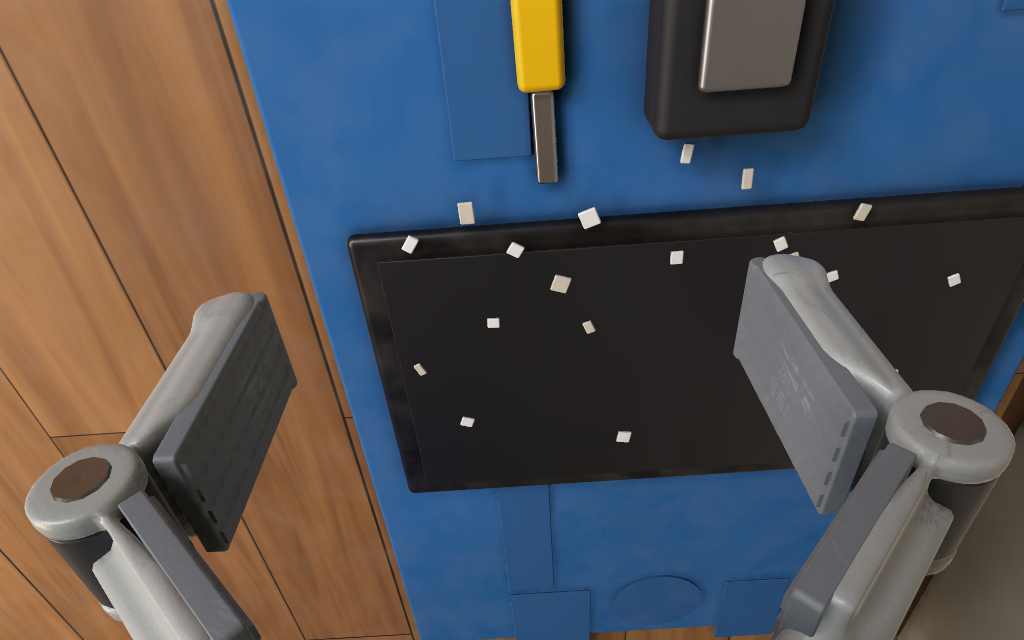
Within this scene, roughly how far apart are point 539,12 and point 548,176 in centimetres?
9.8

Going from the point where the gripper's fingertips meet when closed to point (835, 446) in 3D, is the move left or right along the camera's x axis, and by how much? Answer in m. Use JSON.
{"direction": "right", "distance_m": 0.050}

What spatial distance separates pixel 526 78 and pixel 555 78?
1.7 cm

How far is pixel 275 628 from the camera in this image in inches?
30.13

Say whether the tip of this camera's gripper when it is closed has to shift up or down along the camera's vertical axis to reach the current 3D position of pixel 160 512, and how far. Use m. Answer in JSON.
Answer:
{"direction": "down", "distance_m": 0.026}

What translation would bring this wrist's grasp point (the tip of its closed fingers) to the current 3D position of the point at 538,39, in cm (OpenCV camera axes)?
(1.5, -15.6, 22.2)

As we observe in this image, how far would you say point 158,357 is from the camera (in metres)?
0.514

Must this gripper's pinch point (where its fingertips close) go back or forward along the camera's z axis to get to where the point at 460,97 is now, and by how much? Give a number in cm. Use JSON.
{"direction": "forward", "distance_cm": 25.0}

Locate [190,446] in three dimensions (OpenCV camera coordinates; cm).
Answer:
(-4.9, 1.9, 9.9)

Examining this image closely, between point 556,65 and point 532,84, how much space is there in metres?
0.017

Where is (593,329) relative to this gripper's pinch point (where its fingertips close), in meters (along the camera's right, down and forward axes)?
(0.061, 0.007, 0.340)

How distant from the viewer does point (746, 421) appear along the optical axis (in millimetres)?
540

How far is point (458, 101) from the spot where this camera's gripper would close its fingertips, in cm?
28.6

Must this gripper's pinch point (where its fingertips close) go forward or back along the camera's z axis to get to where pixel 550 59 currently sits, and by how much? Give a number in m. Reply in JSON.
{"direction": "forward", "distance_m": 0.229}

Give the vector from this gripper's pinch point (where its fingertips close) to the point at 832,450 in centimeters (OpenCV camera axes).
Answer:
(5.0, 2.0, -3.7)

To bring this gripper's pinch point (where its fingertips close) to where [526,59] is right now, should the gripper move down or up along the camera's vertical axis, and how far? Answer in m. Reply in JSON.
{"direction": "up", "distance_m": 0.148}

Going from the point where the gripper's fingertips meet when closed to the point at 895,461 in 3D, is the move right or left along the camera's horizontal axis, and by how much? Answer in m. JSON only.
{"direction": "right", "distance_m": 0.051}

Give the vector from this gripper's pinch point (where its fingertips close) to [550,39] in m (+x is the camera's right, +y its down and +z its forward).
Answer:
(0.022, -0.156, 0.222)

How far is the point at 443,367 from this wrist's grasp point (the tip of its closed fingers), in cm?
36.6

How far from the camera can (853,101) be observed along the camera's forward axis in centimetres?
39.7
